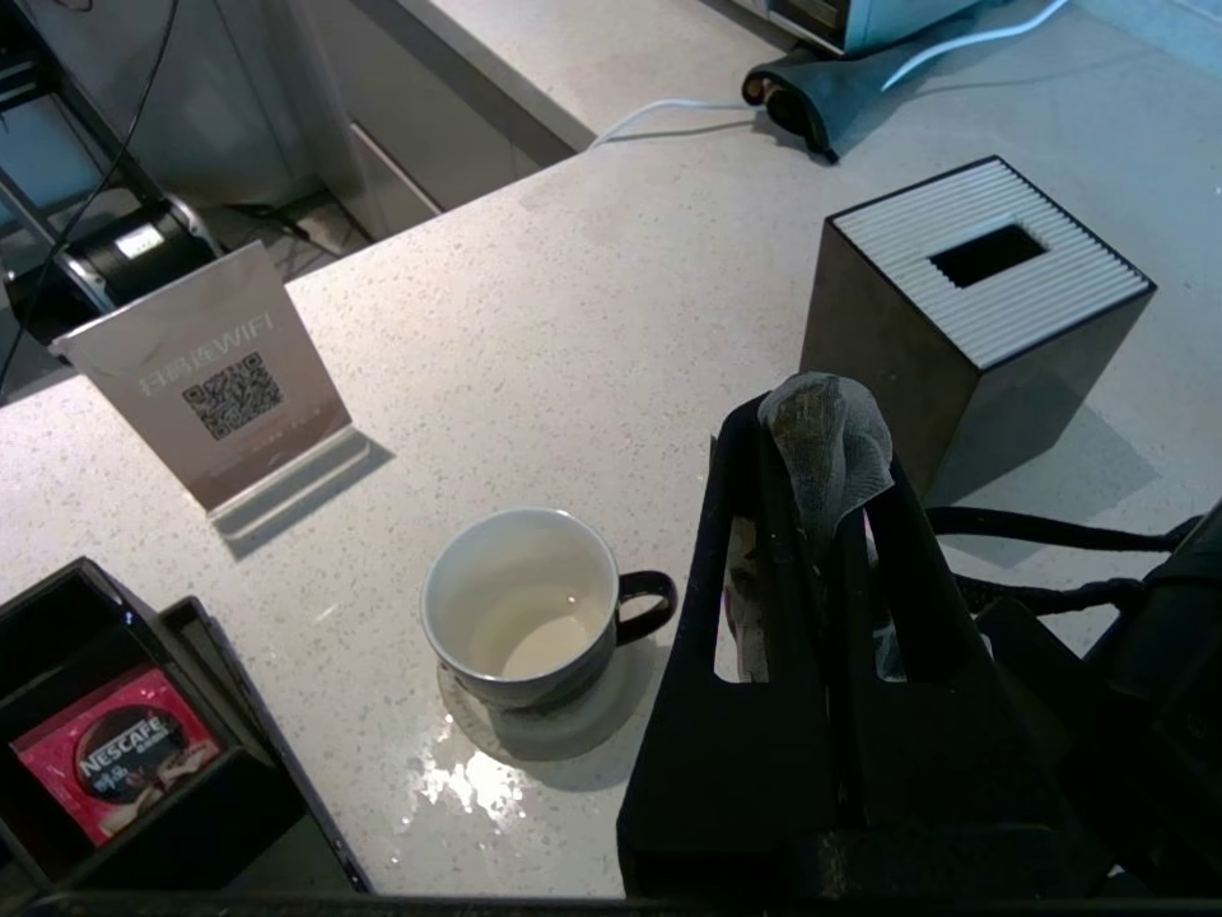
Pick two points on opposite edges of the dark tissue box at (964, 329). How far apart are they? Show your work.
Actual span ~ 19.2 cm
Edge pixels: (826, 217), (1071, 416)
Span in the image = sqrt((1071 - 826)**2 + (416 - 217)**2) = 316 px
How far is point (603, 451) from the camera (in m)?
0.546
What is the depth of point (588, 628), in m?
0.455
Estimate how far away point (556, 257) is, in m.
0.643
